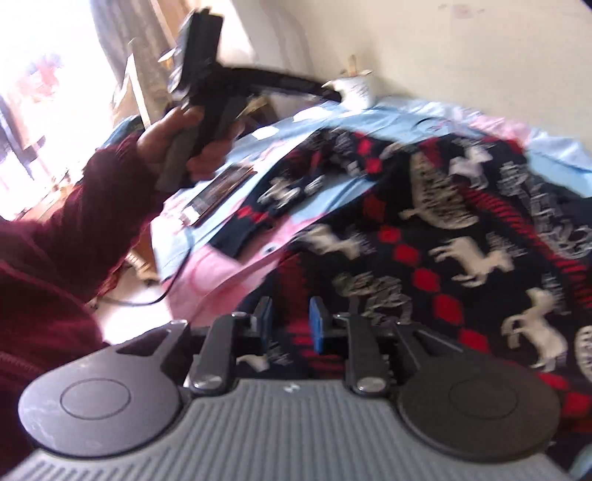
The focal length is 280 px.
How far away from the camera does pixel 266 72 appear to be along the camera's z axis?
0.616 feet

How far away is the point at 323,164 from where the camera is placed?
0.373m

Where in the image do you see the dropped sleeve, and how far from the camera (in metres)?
[281, 192], 0.369 metres

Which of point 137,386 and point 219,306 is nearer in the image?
point 137,386

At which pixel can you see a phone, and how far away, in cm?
(218, 189), 47.9 cm

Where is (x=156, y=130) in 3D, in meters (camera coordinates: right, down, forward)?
(-0.128, -0.102, 0.218)

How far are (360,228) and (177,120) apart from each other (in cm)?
19.9

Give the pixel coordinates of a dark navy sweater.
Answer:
(463, 229)

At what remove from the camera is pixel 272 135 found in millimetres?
613

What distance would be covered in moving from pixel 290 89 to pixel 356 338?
0.643 ft

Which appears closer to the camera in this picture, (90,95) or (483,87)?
(483,87)

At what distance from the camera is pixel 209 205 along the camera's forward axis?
0.449 m

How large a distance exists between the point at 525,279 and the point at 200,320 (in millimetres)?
314

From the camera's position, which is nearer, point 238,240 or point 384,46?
point 238,240

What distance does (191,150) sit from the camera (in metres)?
0.223

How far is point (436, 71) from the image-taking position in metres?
0.370

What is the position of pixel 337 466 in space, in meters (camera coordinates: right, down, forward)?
(0.007, 0.037, 0.033)

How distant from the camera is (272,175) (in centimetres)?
38.6

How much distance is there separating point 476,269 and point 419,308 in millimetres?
63

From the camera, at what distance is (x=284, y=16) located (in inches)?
23.10
